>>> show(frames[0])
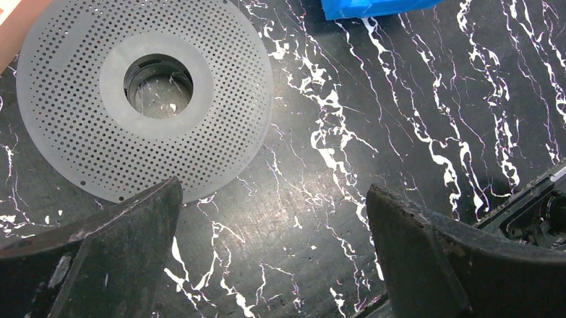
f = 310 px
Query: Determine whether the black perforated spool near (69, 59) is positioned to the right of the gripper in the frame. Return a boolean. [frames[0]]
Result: False
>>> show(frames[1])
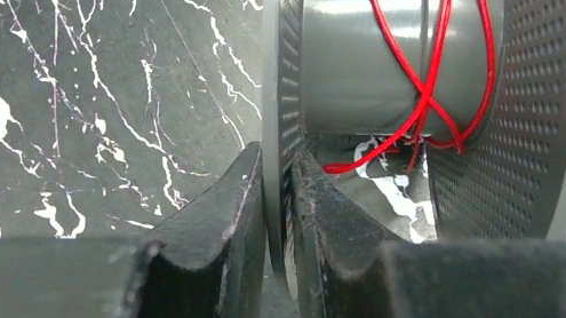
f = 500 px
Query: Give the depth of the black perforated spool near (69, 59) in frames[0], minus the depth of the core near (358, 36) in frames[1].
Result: 0.082 m
